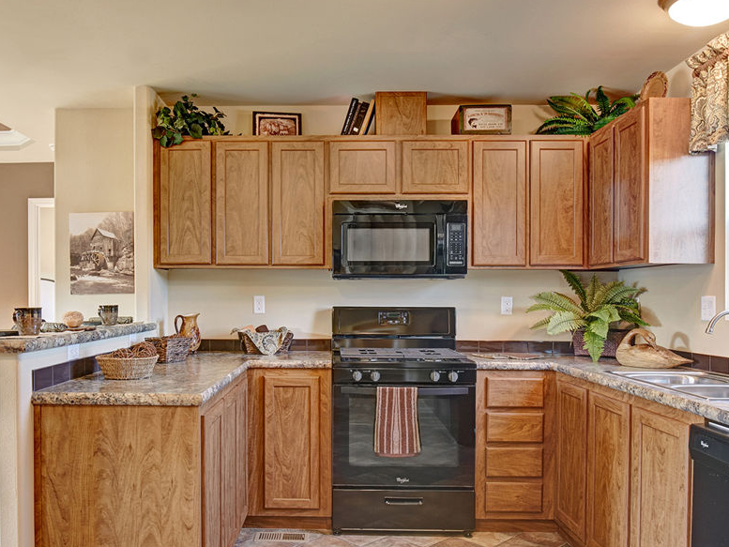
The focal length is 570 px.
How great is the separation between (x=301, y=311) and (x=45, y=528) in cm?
199

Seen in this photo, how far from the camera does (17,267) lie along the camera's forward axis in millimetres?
4974

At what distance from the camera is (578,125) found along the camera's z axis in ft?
11.2

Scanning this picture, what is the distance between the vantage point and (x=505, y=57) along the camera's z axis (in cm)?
300

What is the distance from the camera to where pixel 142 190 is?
3.30m

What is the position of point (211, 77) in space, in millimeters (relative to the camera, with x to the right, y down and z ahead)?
(-852, -1081, 3231)

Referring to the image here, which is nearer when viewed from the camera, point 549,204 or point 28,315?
point 28,315

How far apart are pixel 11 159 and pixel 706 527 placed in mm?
5542

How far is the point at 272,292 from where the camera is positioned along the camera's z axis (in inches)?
145

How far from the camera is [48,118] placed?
3940 mm

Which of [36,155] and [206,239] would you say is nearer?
[206,239]

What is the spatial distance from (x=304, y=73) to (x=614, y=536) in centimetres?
272

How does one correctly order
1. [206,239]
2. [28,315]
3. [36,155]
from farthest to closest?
[36,155] > [206,239] > [28,315]

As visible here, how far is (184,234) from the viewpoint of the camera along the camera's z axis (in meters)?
3.39

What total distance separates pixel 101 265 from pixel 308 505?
1.96m

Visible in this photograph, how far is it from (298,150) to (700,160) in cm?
209

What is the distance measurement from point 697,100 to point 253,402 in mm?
2619

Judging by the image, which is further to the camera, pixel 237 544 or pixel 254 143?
pixel 254 143

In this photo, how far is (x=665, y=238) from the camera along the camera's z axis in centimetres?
275

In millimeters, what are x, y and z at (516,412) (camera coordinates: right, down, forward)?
(814, 751, 3051)

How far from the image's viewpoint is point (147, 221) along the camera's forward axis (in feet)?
10.9

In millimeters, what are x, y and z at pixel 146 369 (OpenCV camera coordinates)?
(-908, 402, 2353)

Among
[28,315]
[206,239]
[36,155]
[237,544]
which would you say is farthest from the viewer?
[36,155]
